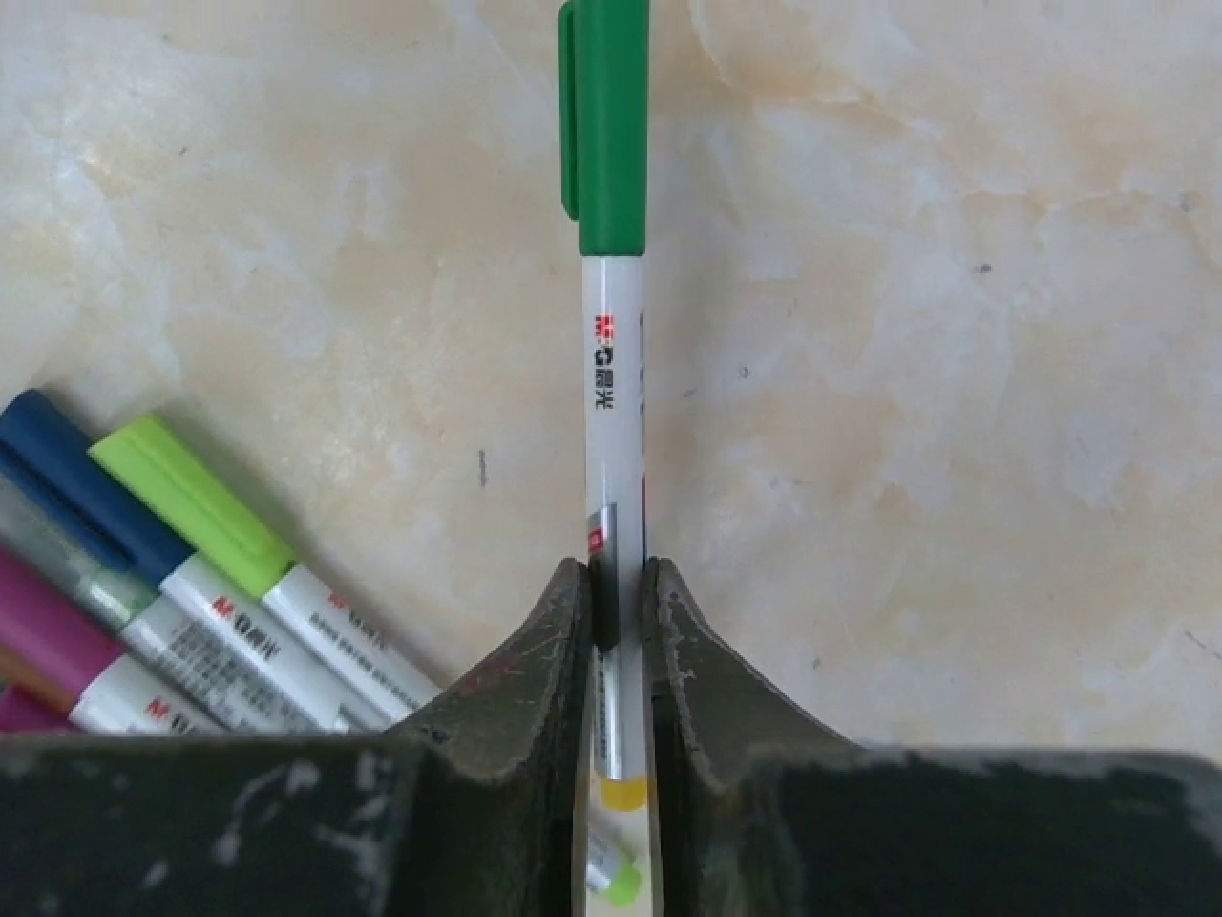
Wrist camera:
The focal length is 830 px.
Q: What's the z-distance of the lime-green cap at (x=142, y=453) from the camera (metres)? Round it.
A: Estimated at 0.15 m.
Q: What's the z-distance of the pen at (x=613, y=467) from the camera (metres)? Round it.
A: Estimated at 0.14 m.
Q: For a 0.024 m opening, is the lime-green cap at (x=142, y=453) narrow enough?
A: yes
